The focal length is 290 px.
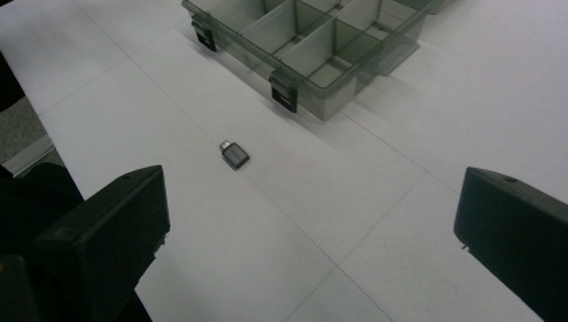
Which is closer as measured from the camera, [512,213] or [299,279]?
[512,213]

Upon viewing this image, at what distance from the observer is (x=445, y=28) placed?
0.890 ft

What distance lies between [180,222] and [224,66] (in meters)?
0.158

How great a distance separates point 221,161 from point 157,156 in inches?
2.33

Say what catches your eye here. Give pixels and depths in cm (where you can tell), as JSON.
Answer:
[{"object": "clear compartment box", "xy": [315, 40]}, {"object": "small dark adapter", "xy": [235, 153], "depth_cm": 22.9}]

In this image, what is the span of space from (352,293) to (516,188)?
129mm

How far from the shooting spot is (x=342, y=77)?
204mm

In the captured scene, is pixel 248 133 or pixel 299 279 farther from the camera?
pixel 248 133

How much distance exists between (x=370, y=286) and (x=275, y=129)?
136 mm

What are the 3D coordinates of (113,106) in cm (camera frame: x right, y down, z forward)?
(-16.7, -5.3, 28.4)

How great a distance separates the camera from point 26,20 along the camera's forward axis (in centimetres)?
37.9

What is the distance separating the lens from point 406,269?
180mm

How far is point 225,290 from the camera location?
0.620ft

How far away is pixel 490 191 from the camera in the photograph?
0.076m

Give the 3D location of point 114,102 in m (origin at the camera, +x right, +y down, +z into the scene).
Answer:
(-0.167, -0.057, 0.287)

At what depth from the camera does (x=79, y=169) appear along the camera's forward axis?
9.94 inches

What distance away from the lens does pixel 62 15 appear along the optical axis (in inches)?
14.75

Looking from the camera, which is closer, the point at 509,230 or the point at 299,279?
the point at 509,230
